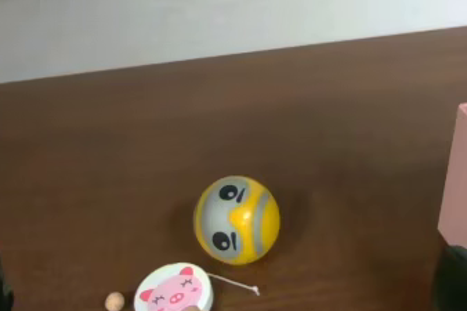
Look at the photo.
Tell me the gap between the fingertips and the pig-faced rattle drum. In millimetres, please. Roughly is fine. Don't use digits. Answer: Two hundred seven millimetres
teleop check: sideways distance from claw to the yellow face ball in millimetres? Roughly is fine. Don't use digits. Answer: Right by eight millimetres
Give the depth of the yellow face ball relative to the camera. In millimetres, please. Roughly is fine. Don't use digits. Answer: Two hundred eighty-one millimetres
